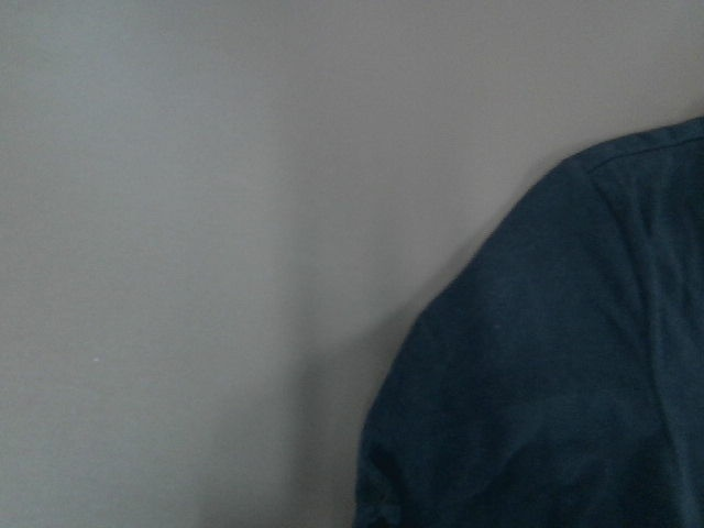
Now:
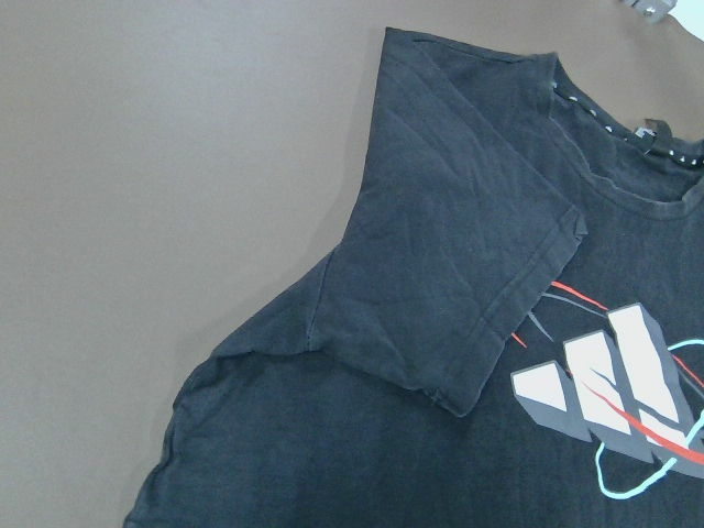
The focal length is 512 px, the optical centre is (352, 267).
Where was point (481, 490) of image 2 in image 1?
out of view
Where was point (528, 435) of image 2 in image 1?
out of view
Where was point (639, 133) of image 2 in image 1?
out of view
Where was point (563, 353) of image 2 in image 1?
out of view
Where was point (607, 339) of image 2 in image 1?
out of view
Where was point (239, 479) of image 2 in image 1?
out of view
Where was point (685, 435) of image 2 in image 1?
out of view
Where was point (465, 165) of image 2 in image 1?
out of view
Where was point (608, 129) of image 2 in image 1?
out of view
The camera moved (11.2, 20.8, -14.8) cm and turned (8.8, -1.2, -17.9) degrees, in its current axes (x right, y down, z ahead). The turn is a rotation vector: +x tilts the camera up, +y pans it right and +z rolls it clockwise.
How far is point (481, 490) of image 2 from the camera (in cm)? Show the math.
In image 1: out of view, so can't triangulate
Estimated depth ~ 28.2 cm
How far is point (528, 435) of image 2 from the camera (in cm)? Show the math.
In image 1: out of view, so can't triangulate
Estimated depth ~ 30.5 cm
